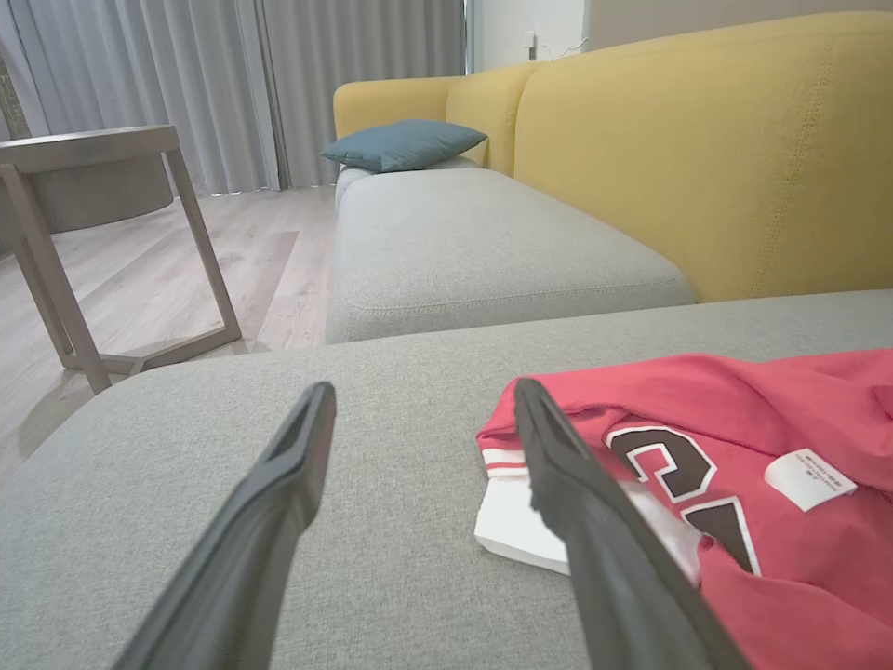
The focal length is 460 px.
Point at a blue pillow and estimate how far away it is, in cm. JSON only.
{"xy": [395, 147], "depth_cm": 160.8}
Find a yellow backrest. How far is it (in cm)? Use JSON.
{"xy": [759, 142], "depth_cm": 59.5}
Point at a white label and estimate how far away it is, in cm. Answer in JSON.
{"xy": [805, 477], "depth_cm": 20.0}
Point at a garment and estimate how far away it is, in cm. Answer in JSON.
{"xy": [862, 582], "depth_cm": 17.6}
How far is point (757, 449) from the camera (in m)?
0.24
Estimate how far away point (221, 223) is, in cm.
263.5
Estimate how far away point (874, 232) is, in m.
0.60
